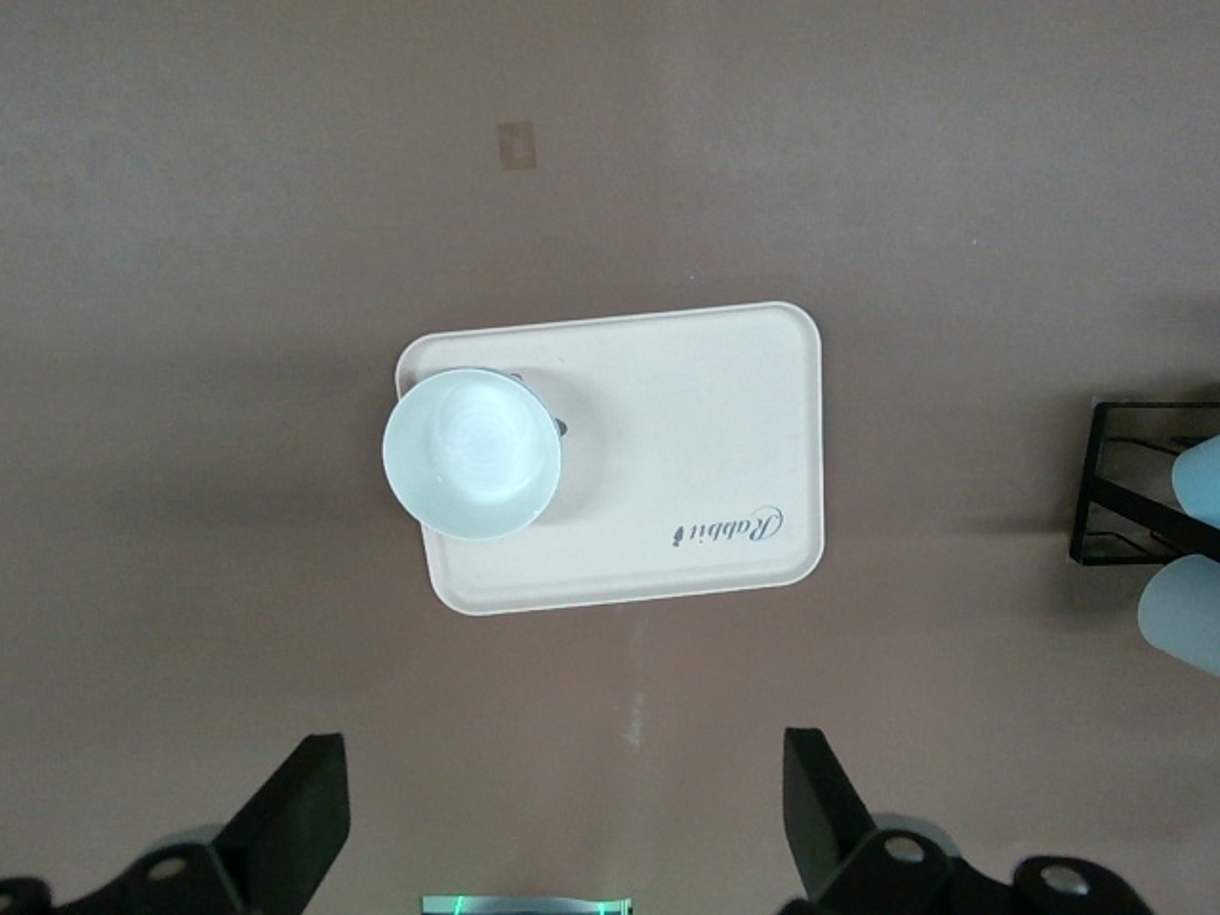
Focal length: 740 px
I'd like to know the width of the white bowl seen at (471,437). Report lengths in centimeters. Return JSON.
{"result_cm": 11.8}
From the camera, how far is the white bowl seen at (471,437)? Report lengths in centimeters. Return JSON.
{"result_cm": 53.4}
